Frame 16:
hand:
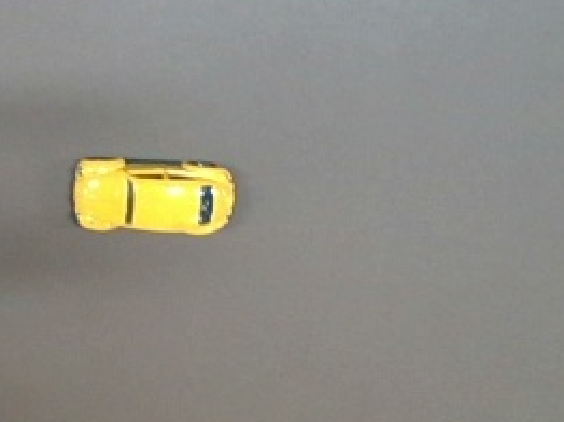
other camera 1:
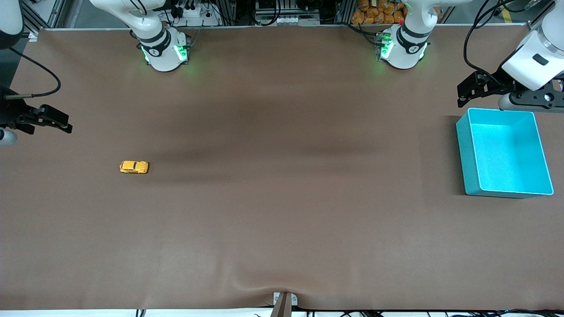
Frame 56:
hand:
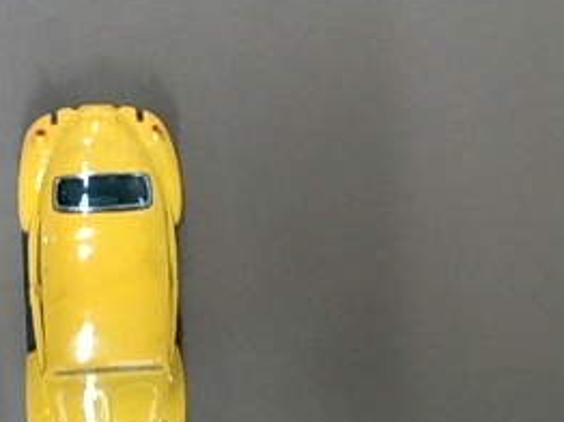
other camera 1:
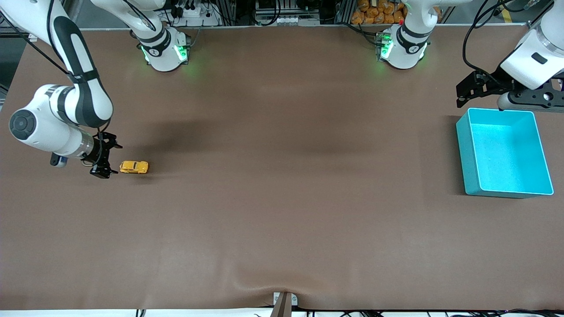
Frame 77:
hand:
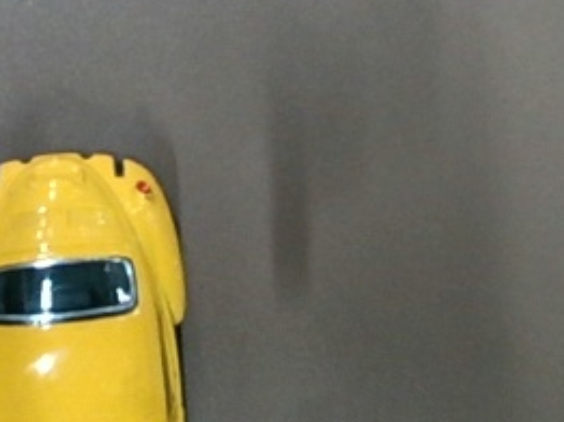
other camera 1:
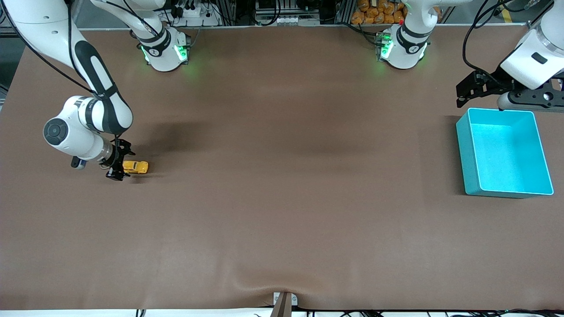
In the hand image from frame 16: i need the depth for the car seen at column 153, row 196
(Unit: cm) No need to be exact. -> 54 centimeters
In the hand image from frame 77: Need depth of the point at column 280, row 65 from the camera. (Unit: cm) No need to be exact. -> 18 centimeters
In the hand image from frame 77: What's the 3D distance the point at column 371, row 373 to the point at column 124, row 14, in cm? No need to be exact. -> 10 centimeters
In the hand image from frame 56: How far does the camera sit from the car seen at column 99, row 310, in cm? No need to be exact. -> 22 centimeters
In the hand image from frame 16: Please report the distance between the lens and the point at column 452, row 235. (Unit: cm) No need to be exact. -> 61 centimeters
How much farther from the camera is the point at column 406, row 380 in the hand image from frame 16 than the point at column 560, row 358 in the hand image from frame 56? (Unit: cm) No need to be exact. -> 33 centimeters
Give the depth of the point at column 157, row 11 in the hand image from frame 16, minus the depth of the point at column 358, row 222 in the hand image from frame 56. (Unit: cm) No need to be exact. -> 27 centimeters
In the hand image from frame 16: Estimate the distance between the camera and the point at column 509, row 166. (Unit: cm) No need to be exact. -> 61 centimeters
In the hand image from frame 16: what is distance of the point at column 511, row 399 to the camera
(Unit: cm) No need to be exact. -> 65 centimeters
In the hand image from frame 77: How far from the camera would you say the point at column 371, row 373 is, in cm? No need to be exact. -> 20 centimeters
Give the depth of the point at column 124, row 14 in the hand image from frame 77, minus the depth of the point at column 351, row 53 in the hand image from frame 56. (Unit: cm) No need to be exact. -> -9 centimeters
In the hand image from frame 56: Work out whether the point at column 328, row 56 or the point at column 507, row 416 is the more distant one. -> the point at column 507, row 416
